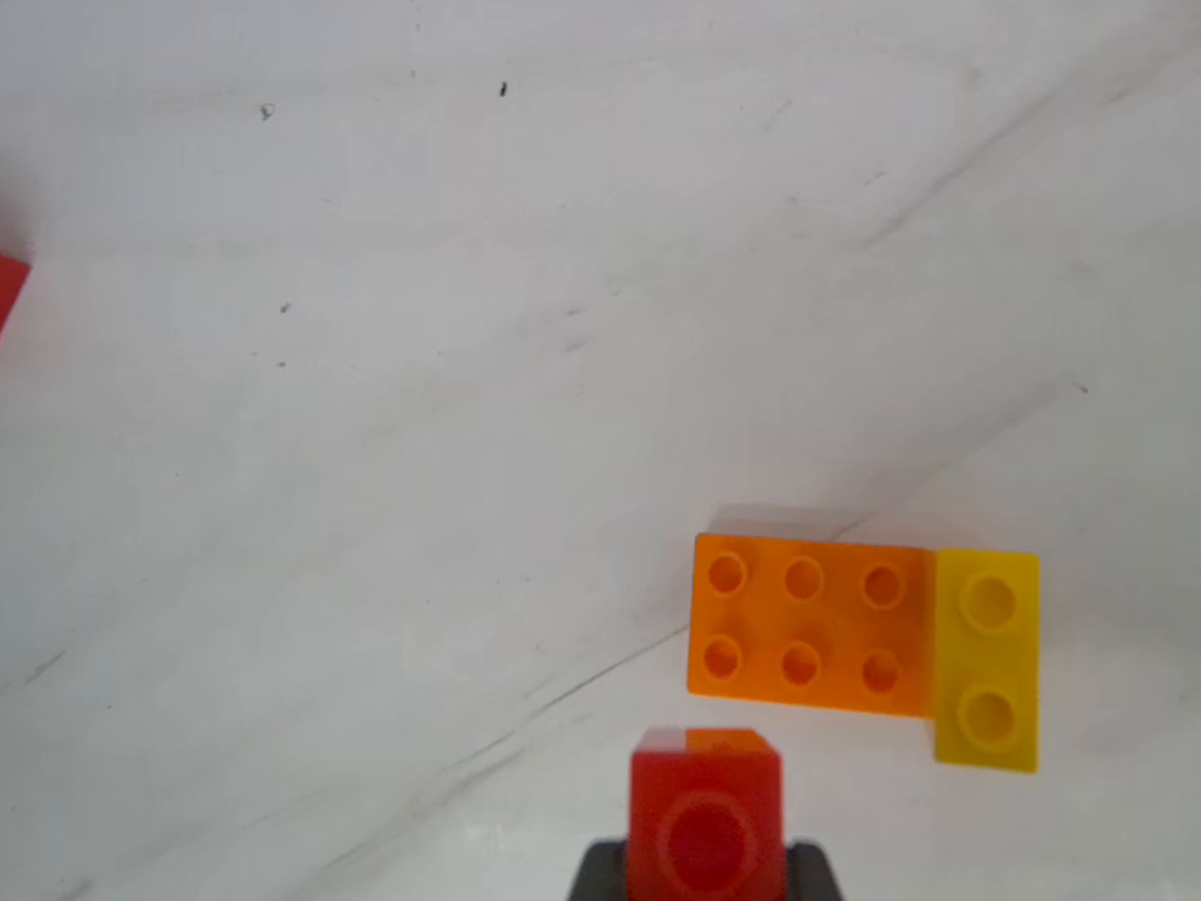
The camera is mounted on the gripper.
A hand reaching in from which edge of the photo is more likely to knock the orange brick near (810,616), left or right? right
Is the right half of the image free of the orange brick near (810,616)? no
